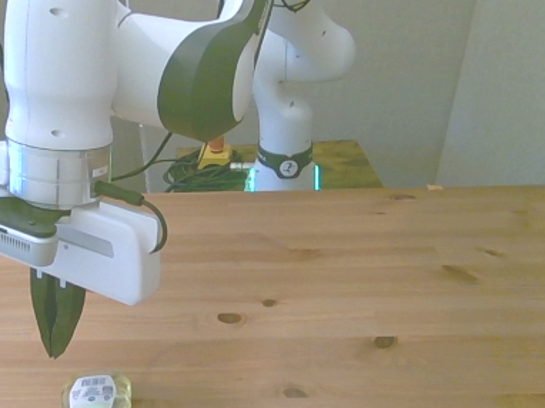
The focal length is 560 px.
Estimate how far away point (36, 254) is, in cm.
49.9
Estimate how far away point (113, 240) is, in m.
0.452
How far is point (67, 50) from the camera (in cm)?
40.0
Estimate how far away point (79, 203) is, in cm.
45.5
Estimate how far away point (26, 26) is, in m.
0.395
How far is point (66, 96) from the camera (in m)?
0.413
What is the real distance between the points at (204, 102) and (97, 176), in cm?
10.5
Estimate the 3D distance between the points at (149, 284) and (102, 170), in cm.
10.2
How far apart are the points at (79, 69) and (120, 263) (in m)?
0.153
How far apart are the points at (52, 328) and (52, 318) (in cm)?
1.1
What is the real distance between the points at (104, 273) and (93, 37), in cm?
18.5
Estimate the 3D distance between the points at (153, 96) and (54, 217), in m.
0.129
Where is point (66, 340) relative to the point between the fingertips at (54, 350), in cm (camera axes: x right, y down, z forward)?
1.3, -1.1, -0.5
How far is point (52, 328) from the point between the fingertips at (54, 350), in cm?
3.6
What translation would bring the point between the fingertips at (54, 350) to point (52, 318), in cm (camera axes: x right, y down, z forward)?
0.5, -3.6, -3.0
